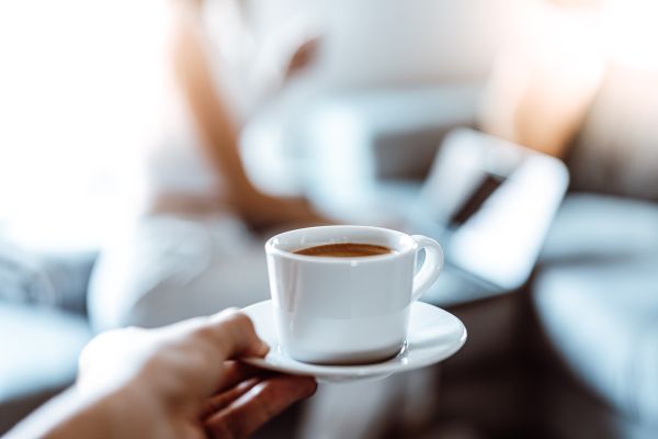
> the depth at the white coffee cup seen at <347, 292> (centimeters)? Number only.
67.9
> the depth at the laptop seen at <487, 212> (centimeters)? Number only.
147.5
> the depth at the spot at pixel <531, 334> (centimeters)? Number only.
172.6
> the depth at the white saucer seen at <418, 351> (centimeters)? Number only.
70.4
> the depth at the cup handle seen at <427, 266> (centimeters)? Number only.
74.9
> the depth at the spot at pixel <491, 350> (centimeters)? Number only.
171.3
